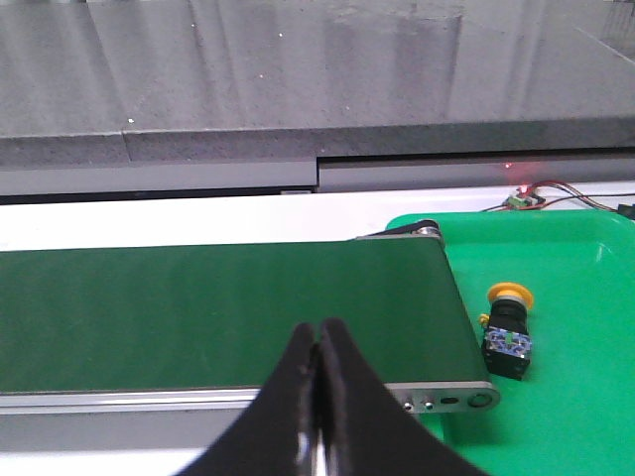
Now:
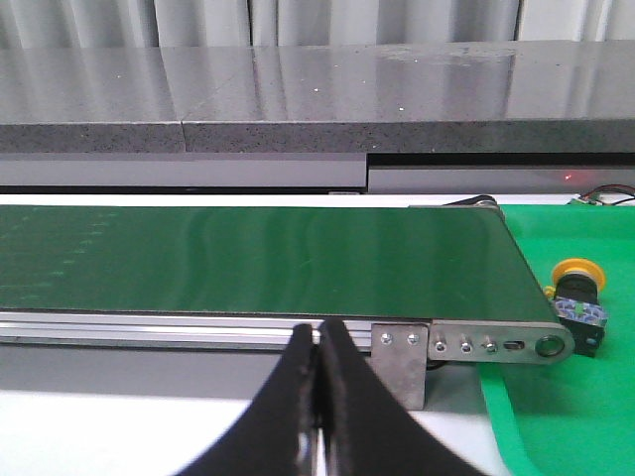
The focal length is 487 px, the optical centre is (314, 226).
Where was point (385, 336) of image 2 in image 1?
hidden
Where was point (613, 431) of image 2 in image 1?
[531, 457]
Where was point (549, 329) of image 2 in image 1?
[477, 389]
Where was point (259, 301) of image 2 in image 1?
[219, 373]
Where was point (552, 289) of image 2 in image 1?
[486, 316]
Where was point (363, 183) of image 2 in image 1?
[314, 182]
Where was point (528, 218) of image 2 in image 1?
[468, 226]
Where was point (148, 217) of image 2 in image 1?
[100, 264]
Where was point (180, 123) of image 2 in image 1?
[120, 133]
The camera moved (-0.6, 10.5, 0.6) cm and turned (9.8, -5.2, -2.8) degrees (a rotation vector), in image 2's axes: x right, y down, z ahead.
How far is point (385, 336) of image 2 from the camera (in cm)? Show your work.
In image 1: hidden, so can't triangulate
Estimated depth ≈ 29.3 cm
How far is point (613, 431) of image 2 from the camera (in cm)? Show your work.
In image 1: (531, 457)
Lens distortion: small
Corrected for the turn = (531, 457) rotated by (-9.8, 5.2, 2.8) degrees = (599, 598)
Parallax in y = 598 − 431 = 167 px
Pixels from centre = 598 − 226 = 372 px
Depth = (focal length × move down − pixels from centre × move ahead) ÷ parallax = (487 × 10.5 − 372 × 0.6) ÷ 167 = (5113.5 − 223.2) ÷ 167 = 4890.3 ÷ 167 = 29.3 cm
